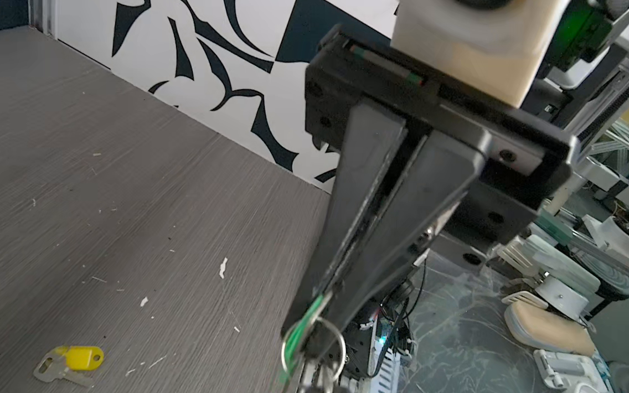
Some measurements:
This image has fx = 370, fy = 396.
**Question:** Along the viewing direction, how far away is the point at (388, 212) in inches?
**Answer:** 4.7

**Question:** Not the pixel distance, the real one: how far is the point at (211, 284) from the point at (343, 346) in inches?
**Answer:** 16.7

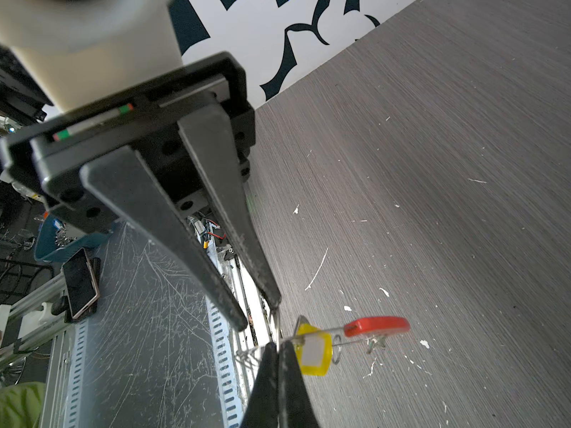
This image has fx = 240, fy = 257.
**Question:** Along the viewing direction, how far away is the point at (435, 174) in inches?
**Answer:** 15.8

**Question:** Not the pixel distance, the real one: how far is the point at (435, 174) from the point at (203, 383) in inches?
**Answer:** 20.0

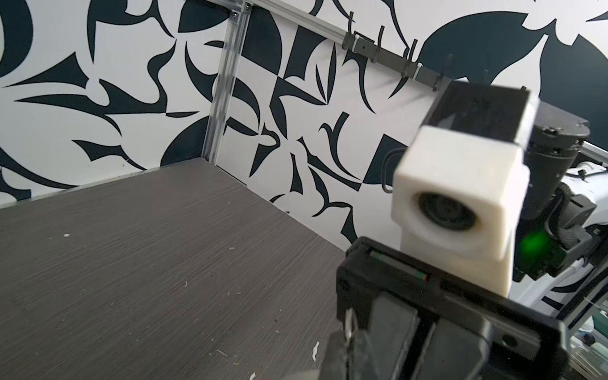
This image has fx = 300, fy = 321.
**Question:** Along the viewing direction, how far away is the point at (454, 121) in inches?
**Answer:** 3.2

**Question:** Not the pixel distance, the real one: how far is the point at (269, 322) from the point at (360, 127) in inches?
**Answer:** 18.2

